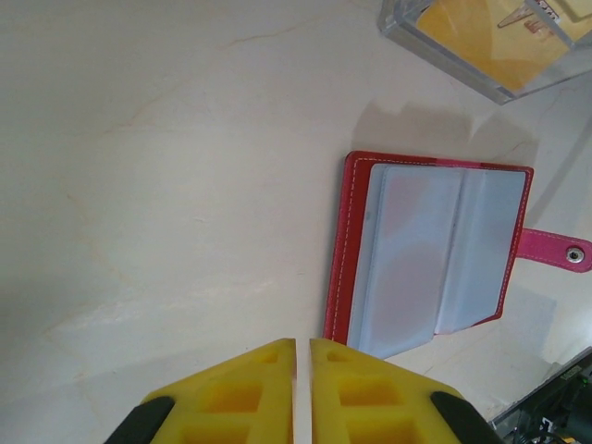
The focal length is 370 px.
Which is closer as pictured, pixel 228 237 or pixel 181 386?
pixel 181 386

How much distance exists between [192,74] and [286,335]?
106mm

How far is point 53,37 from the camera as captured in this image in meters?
0.088

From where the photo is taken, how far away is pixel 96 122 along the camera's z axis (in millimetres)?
97

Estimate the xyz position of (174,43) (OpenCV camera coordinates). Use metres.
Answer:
(-0.035, -0.051, 0.103)

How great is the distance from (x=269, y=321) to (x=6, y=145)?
102mm

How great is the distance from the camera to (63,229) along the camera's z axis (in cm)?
9.9

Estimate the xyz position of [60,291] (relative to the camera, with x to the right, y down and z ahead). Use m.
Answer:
(-0.067, 0.020, 0.102)

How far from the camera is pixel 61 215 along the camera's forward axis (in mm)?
98

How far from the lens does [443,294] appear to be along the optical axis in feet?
0.656

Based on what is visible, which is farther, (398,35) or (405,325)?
(405,325)

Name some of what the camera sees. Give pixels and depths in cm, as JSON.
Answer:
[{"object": "yellow credit card", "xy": [481, 31], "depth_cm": 15.0}]

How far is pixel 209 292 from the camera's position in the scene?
0.421 feet

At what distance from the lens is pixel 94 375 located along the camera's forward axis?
0.370ft

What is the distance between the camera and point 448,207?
0.596ft

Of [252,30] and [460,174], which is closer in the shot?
[252,30]

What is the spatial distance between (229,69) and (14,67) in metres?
0.055

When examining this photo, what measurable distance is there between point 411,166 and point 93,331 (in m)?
0.137
